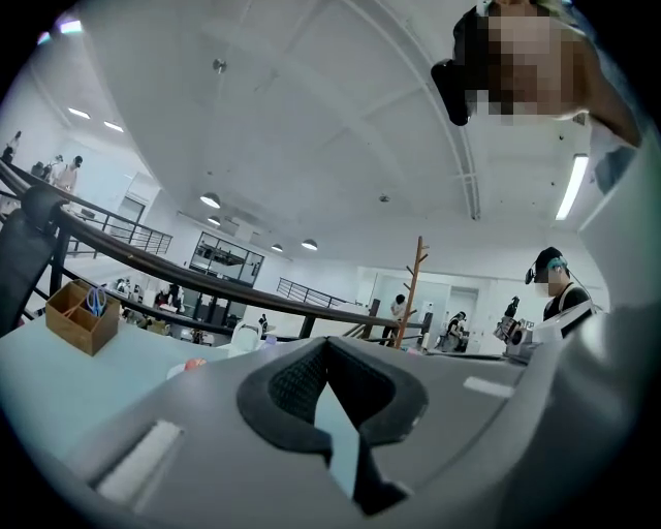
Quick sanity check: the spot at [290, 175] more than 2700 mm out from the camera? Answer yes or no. Yes.
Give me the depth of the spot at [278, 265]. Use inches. About 253.2 in.
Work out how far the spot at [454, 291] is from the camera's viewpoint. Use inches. About 144.2 in.
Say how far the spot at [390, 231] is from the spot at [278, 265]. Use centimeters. About 457.2 cm.
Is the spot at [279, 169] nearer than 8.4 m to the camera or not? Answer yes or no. Yes.
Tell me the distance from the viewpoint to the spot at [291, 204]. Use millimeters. About 4832 mm.
